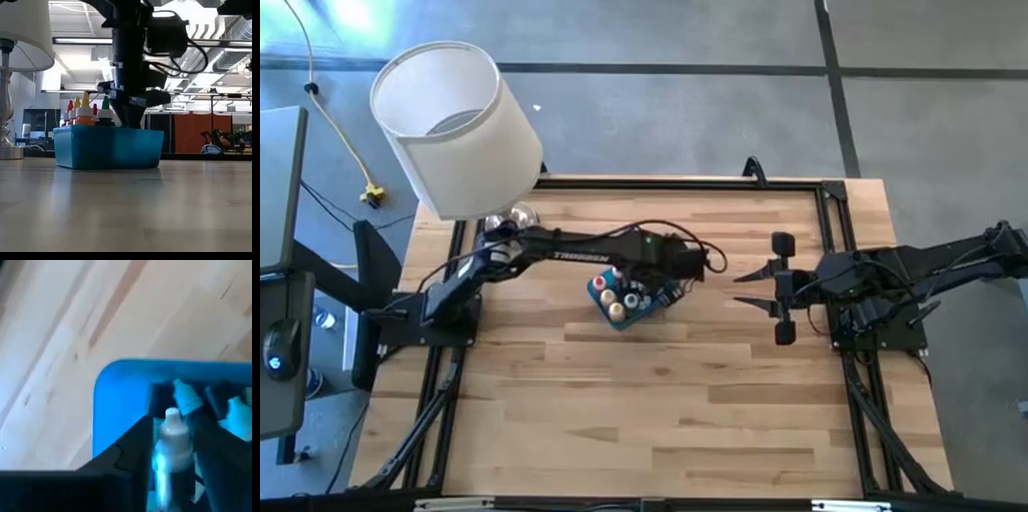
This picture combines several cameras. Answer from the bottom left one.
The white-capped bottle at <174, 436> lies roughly 7 millimetres from the fingertips.
